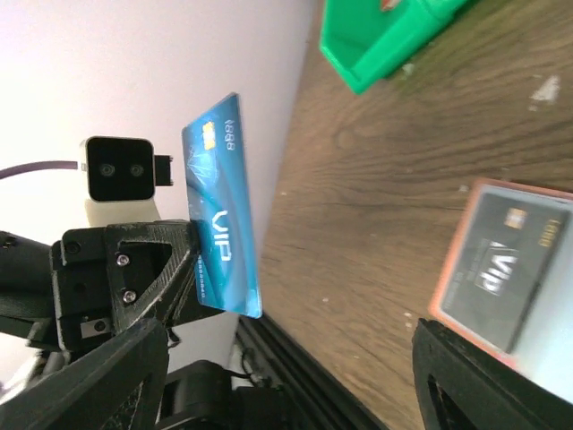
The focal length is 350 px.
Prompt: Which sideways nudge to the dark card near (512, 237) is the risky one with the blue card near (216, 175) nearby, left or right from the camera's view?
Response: left

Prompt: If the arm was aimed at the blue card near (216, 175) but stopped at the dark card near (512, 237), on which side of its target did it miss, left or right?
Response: right

